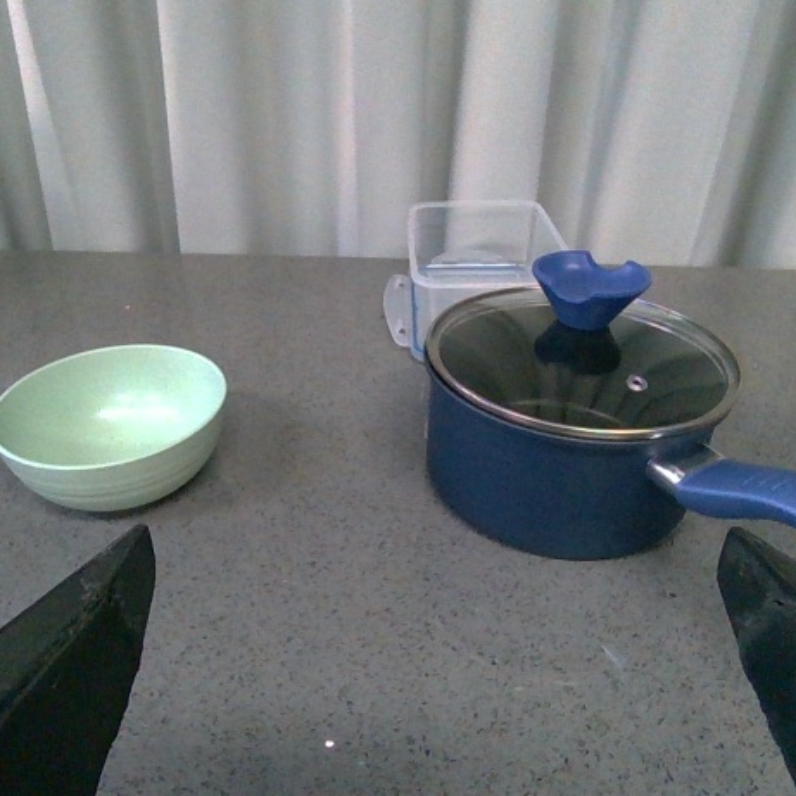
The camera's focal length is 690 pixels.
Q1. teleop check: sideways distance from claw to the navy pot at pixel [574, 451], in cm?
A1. 9.0 cm to the right or so.

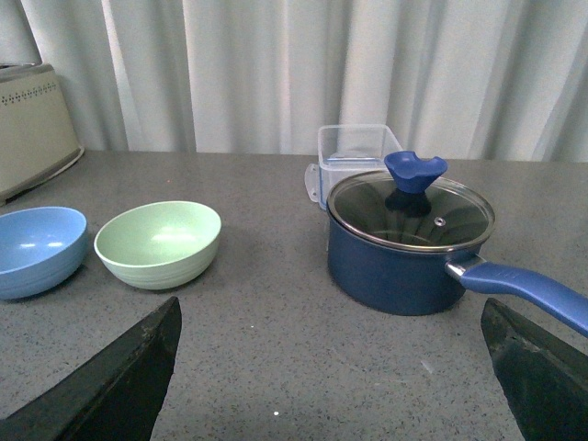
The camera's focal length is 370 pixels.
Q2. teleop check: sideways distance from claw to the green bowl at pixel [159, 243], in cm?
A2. 17.9 cm to the left or so.

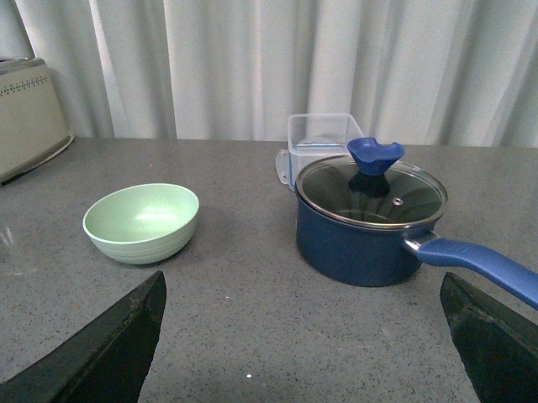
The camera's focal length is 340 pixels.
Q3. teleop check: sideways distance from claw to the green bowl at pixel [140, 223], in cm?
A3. 18.5 cm to the left or so.

